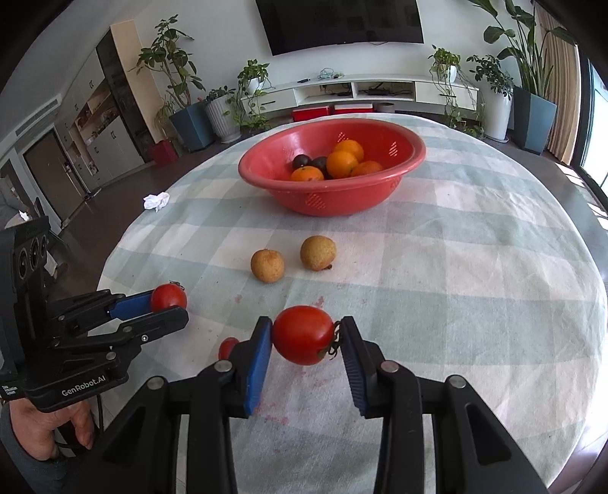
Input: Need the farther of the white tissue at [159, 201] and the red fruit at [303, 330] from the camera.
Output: the white tissue
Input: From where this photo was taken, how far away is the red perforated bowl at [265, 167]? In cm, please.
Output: 25.2 centimetres
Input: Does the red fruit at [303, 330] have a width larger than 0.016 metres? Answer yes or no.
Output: yes
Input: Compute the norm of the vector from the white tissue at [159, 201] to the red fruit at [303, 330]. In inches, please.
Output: 14.0 inches
